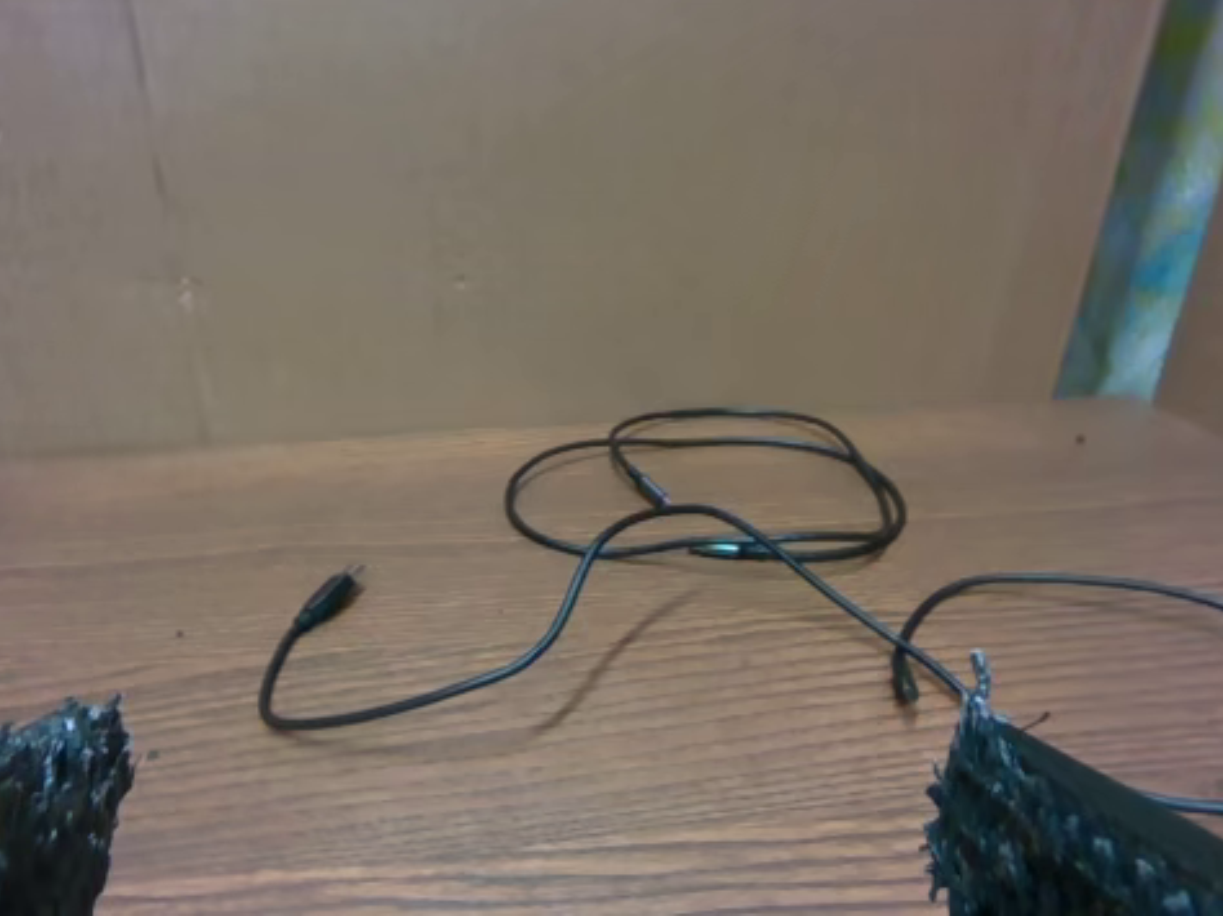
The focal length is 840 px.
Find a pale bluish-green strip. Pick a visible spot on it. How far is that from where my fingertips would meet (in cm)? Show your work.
Where the fingertips would meet: pixel (537, 755), depth ~ 9.5 cm
Pale bluish-green strip: pixel (1172, 197), depth ~ 63.2 cm
Ahead = object depth - fingertip depth = 63.2 - 9.5 = 53.7 cm
Right of the fingertips ~ 48.3 cm
Down from the fingertips ~ -22.6 cm
Straight-line distance = sqrt(ahead**2 + right**2 + down**2) = sqrt(53.7**2 + 48.3**2 + (-22.6)**2) = 75.7 cm
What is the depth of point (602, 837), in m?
0.30
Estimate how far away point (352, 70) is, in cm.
53.3
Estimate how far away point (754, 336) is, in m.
0.63
